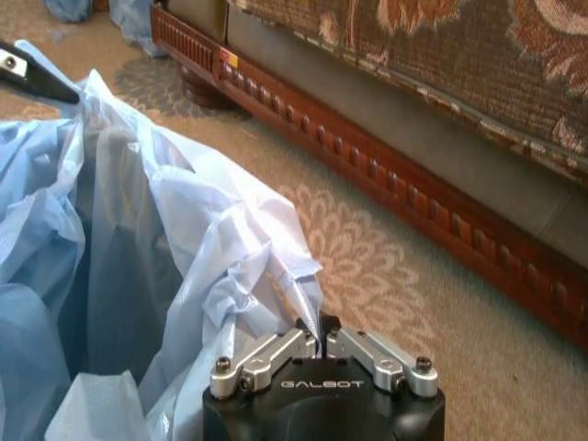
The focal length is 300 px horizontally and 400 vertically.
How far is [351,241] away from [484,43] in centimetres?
34.8

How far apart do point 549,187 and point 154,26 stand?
0.90 meters

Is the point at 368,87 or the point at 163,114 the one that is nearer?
the point at 368,87

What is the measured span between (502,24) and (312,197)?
0.42 m

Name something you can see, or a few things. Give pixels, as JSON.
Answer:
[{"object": "bag", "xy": [185, 239]}]

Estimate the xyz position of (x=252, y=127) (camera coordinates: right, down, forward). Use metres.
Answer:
(-0.124, -0.204, 0.823)

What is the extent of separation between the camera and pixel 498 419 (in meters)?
0.43

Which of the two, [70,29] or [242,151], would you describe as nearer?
[242,151]

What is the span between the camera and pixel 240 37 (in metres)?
0.66

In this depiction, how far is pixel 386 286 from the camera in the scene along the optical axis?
55.8 cm

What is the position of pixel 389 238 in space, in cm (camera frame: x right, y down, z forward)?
(19.8, 2.0, 64.6)

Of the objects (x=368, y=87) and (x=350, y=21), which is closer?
(x=350, y=21)

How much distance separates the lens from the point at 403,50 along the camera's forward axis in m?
0.39

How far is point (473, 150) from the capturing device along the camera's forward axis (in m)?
0.46

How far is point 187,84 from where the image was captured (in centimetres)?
83.5

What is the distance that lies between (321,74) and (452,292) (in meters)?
0.40

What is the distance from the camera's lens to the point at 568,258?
431 mm

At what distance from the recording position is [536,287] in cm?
45.4
